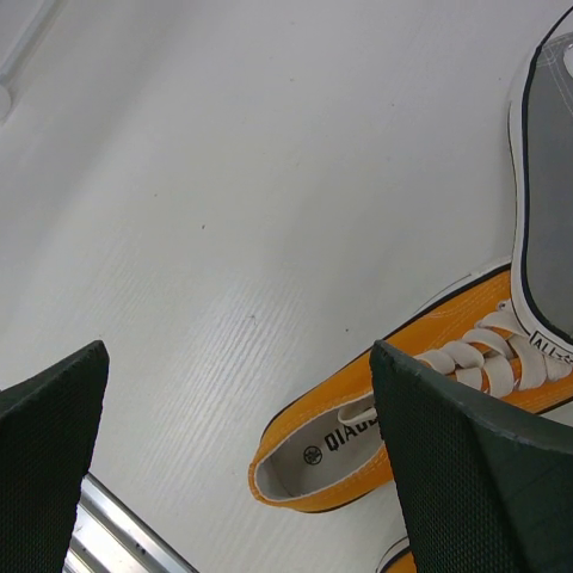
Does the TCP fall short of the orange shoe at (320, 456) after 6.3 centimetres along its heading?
No.
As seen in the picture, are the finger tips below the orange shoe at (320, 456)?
No.
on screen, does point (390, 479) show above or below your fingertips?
Below.
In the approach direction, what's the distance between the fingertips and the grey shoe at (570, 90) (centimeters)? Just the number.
16.8
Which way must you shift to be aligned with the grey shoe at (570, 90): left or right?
right
